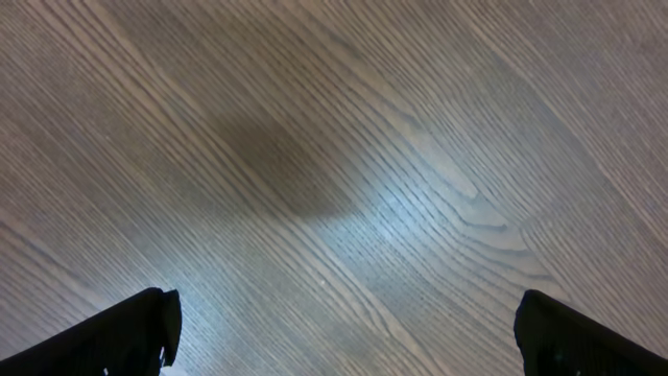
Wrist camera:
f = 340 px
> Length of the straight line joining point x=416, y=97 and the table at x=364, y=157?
approx. 6.3 cm
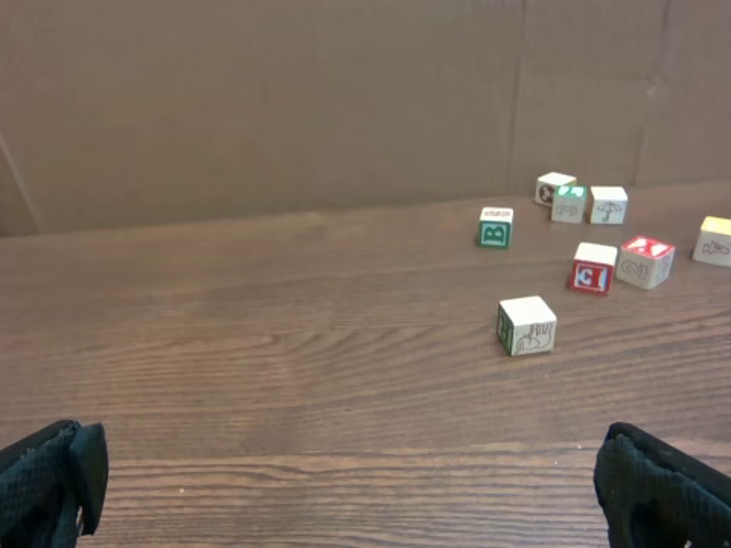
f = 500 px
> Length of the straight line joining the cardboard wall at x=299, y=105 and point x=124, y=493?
approx. 44.2 cm
